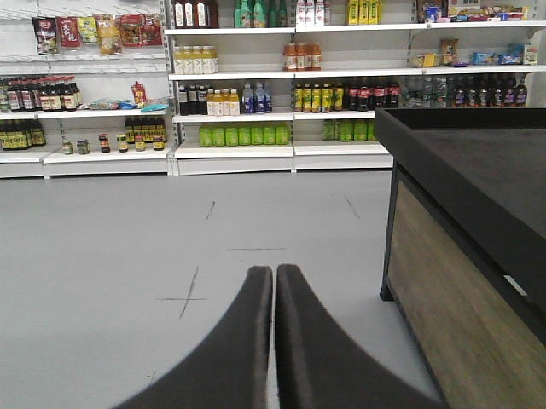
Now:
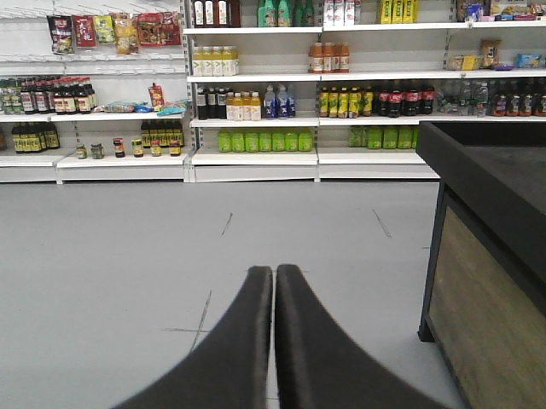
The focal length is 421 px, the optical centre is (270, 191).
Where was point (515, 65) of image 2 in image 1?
[471, 62]
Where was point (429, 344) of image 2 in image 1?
[389, 302]
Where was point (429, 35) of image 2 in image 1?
[393, 35]
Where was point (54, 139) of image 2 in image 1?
[40, 136]
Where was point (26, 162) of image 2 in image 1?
[13, 158]
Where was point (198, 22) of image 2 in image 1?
[178, 23]
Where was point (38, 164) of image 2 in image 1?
[26, 160]
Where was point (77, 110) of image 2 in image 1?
[63, 107]
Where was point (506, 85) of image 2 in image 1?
[463, 81]
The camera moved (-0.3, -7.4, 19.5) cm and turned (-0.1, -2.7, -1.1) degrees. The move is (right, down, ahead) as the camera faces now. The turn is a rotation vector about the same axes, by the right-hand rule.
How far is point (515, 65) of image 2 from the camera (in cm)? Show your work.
Same point in image 1: (471, 62)
Lens distortion: small
With the camera's turn undone = (471, 62) rotated by (0.1, 2.7, 1.1) degrees = (499, 62)
Parallax in x = 499 - 515 = -16 px
Pixels from centre = 499 - 270 = 229 px
Depth = (focal length × move right - pixels from centre × move ahead) / parallax = (421 × (-0.3) - 229 × 19.5) / (-16) = (-126.3 - 4465.5) / (-16) = -4591.8 / (-16) = 287.0 cm
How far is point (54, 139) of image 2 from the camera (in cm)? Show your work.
Same point in image 1: (40, 136)
Lens distortion: small
With the camera's turn undone = (40, 136) rotated by (0.1, 2.7, 1.1) degrees = (66, 132)
Parallax in x = 66 - 54 = 12 px
Pixels from centre = 66 - 270 = -204 px
Depth = (focal length × move right - pixels from centre × move ahead) / parallax = (421 × (-0.3) - (-204) × 19.5) / 12 = (-126.3 - (-3978)) / 12 = 3851.7 / 12 = 321.0 cm
